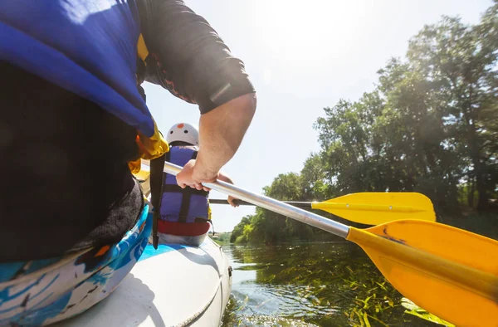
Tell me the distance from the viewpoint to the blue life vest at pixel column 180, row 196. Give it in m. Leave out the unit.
1.745
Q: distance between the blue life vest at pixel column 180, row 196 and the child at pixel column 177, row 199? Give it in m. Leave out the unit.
0.028
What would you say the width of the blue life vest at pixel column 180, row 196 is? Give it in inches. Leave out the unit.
10.8
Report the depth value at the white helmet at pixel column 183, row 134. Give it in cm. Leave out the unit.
216.9
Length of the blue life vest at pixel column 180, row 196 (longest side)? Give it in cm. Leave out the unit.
46.5
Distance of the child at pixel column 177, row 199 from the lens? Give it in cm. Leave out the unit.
174.0
